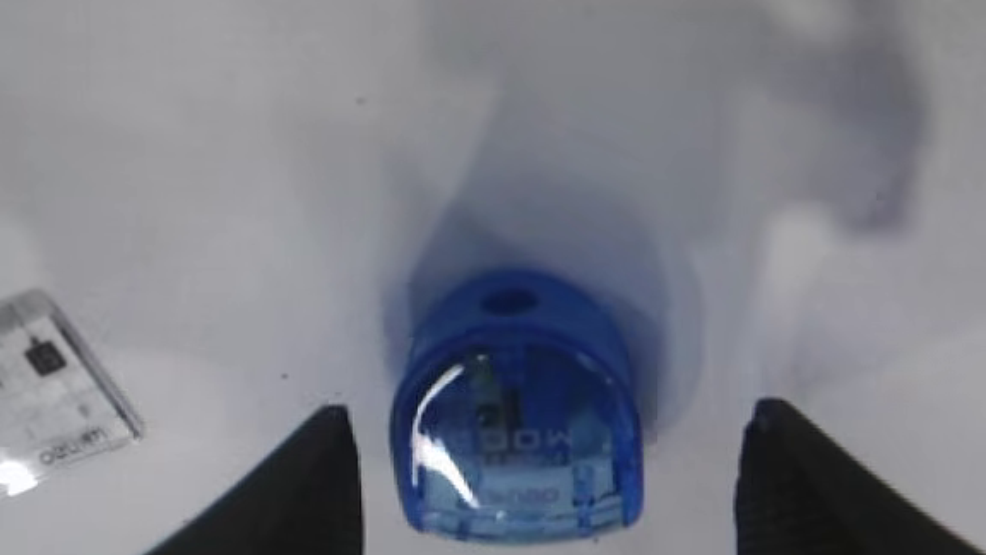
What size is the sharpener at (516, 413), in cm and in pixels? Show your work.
Actual size ≈ 4.1 cm
Edge pixels: (516, 269), (516, 542)
Size in pixels = 542 - 269 = 273 px
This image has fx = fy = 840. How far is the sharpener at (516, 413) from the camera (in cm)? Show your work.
Distance = focal length · actual size / size in pixels = 840 · 4.1 / 273 = 12.6 cm
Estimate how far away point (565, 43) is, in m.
0.115
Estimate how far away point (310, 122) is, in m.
0.121
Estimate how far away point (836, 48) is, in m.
0.114
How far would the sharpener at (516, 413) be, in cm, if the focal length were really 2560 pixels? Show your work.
Distance = focal length · actual size / size in pixels = 2560 · 4.1 / 273 = 38.4 cm
